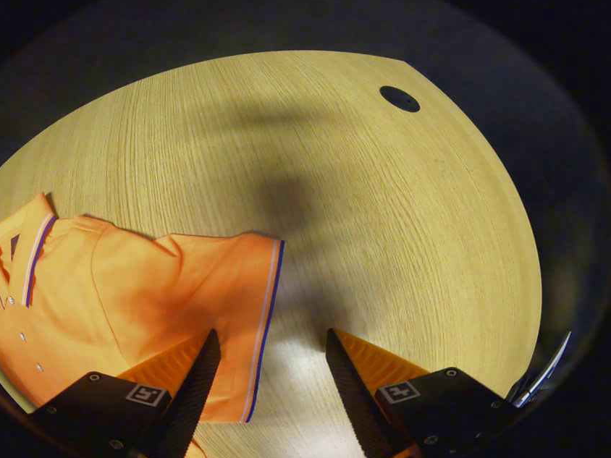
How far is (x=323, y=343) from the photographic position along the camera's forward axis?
0.439 ft

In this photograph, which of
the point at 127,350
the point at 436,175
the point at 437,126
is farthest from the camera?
the point at 437,126

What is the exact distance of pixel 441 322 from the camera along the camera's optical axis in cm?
15.0

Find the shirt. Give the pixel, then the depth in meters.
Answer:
(127, 299), 0.113 meters

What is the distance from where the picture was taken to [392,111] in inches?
8.17

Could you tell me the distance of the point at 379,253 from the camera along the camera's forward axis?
155mm

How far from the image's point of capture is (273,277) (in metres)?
0.139

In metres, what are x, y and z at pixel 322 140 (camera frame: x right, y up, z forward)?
(0.016, 0.080, 0.173)

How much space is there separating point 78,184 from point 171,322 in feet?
0.517

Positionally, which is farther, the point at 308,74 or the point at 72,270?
the point at 308,74

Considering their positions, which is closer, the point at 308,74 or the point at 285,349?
the point at 285,349

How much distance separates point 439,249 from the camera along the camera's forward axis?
0.546 ft

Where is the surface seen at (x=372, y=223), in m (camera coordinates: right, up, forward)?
(0.048, 0.005, 0.160)

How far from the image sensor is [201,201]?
141mm

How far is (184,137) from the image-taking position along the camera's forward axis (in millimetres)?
152

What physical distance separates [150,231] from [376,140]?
0.647ft

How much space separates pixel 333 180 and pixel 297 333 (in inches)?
4.70

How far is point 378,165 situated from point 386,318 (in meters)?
0.130
